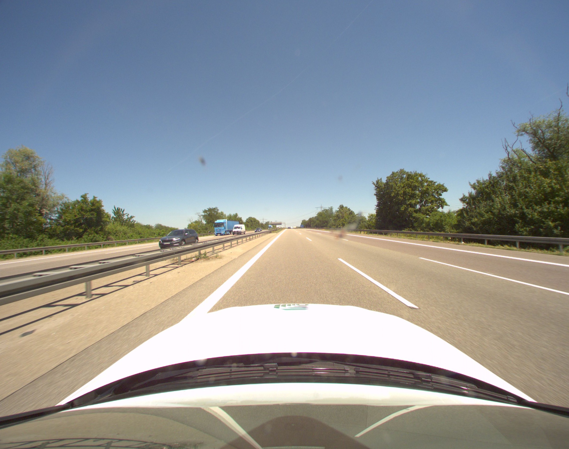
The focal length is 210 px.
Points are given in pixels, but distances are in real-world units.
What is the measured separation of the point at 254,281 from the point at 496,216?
1908 cm

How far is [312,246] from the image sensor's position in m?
15.4

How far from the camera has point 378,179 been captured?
36392 mm

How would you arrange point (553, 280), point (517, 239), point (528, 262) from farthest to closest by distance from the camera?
point (517, 239), point (528, 262), point (553, 280)

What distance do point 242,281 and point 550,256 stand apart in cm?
1374

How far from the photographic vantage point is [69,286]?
4.04 meters

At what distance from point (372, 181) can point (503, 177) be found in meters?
20.8

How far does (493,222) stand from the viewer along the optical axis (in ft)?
51.7

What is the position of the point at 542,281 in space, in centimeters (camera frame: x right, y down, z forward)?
(667, 151, 559)

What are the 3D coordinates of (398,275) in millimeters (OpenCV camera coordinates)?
(3269, 1545, 6329)

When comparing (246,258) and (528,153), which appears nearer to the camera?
(246,258)

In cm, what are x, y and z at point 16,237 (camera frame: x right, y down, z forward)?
(-2630, 140, 2058)

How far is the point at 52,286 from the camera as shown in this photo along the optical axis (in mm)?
3756

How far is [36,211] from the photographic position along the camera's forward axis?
2279 centimetres

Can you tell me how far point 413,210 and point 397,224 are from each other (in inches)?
146

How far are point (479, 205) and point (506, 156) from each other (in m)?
8.32

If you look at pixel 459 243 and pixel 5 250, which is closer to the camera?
pixel 459 243

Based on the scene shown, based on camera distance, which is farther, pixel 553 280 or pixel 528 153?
pixel 528 153

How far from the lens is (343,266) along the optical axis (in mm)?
7792

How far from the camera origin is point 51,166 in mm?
27533

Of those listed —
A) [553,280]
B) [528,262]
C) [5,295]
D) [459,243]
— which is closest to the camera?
[5,295]

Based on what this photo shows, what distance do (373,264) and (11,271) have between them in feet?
54.6

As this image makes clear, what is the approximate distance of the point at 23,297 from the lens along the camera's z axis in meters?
3.34
